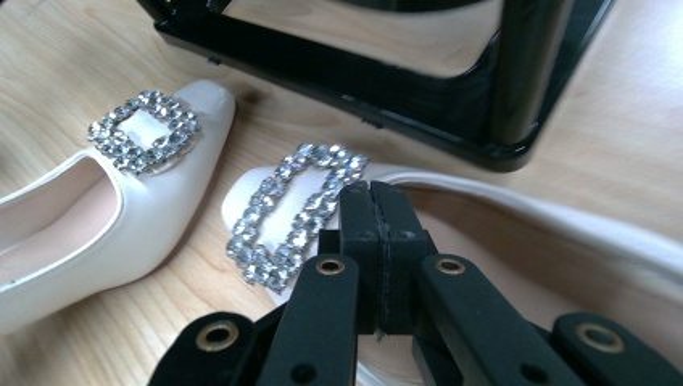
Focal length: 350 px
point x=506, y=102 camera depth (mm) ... 118
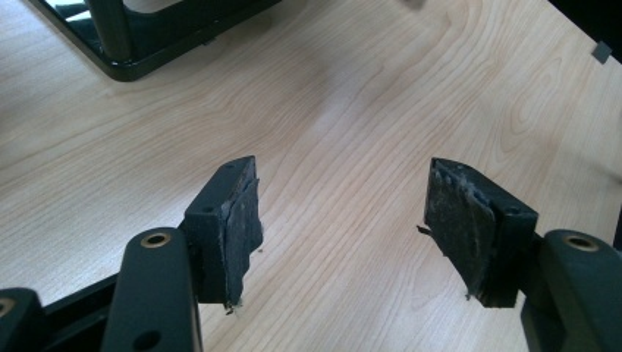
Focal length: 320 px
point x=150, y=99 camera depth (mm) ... 199
